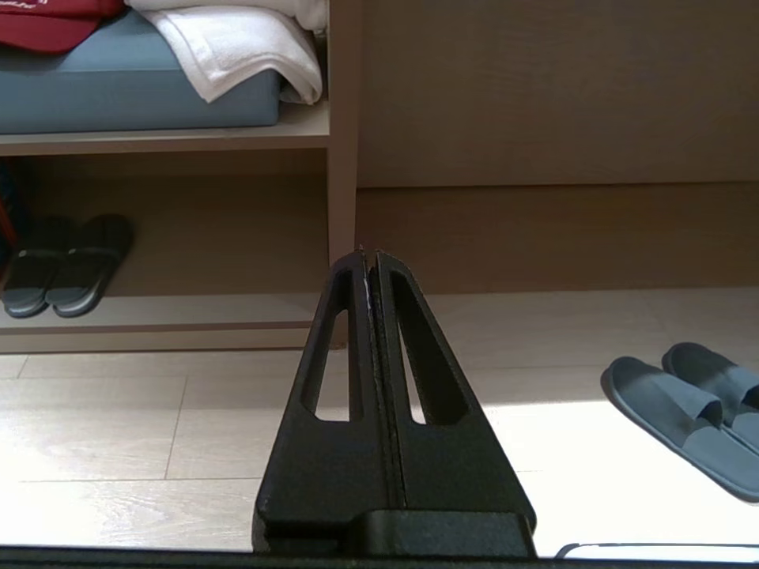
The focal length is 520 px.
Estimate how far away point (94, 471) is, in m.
0.793
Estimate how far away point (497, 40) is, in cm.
110.3
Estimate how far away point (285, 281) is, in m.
0.988
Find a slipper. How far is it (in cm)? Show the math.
Pixel: (678, 412)
Endpoints: (675, 451), (714, 397)
Size in pixels = √((714 − 675)² + (451 − 397)²) = 67 px
Physical size ≈ 10.3 cm
Distance from the camera = focal length × physical size / size in pixels = 520 × 10.3 / 67 = 79.9 cm
